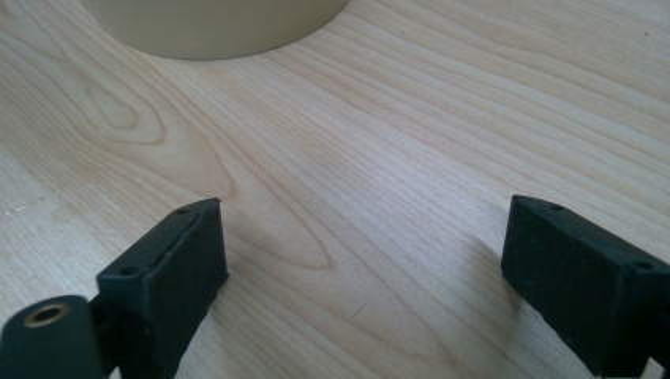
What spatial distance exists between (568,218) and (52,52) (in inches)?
7.73

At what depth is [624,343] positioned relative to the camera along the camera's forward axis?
2.31 inches

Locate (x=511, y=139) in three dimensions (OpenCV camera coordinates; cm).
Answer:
(6.4, -1.8, 12.3)

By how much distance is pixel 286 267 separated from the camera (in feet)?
0.330

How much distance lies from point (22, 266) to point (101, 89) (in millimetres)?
71

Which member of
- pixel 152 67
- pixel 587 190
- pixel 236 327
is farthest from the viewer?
pixel 152 67

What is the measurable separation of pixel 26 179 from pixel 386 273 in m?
0.124

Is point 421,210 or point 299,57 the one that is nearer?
point 421,210

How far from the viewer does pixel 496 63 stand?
142 mm

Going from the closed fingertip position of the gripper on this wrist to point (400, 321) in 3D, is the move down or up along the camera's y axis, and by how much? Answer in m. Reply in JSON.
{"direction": "down", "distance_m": 0.030}

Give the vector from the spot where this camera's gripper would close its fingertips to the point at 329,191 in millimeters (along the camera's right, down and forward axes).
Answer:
(-10, -6, 1)

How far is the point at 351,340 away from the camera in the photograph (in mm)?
91

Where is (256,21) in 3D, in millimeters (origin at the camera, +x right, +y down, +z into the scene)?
(-30, -65, 133)

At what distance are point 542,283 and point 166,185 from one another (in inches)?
4.37

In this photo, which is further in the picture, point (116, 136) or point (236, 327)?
point (116, 136)

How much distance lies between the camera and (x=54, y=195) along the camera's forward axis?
11.3 centimetres

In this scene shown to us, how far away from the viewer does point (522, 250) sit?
0.264ft

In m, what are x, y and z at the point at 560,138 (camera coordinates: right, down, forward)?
(0.082, -0.018, 0.123)

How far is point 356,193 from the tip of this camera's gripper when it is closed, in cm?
0.5

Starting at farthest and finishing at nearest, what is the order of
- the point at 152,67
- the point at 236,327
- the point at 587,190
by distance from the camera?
the point at 152,67 > the point at 587,190 > the point at 236,327

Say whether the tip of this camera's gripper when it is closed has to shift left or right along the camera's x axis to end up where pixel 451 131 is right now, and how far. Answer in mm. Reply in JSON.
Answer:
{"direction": "right", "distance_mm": 34}

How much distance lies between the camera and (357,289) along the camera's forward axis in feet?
0.321

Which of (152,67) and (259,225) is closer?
(259,225)

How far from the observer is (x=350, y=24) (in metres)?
0.154

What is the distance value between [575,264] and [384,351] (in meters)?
0.050

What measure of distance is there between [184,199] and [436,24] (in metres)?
0.130

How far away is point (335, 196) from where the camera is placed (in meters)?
0.112
